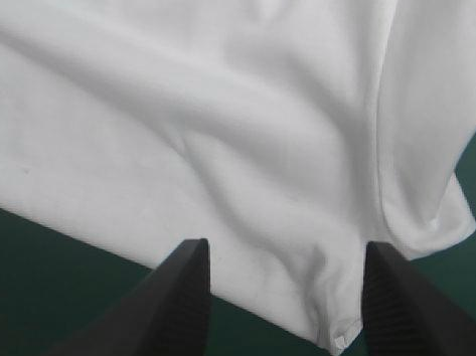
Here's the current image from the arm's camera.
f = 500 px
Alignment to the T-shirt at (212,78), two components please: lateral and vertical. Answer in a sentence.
In its own frame, the gripper should go toward the T-shirt at (212,78) by 3.5 centimetres to the left and 1.8 centimetres up.
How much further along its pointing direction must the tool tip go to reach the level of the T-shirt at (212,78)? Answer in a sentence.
The fingertips would come level with the T-shirt at (212,78) after a forward move of 13.5 centimetres.
